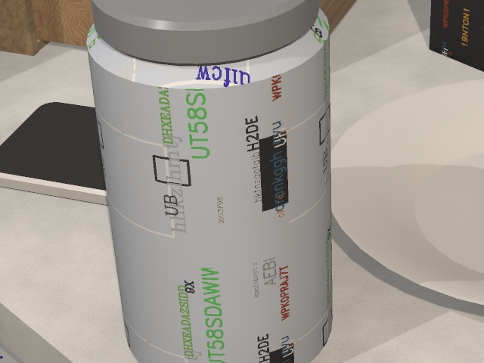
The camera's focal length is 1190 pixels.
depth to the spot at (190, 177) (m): 0.382
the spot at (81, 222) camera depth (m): 0.537
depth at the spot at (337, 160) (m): 0.532
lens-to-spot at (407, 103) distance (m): 0.573
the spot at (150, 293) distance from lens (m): 0.418
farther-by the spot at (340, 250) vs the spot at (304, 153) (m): 0.117
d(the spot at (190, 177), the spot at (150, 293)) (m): 0.057
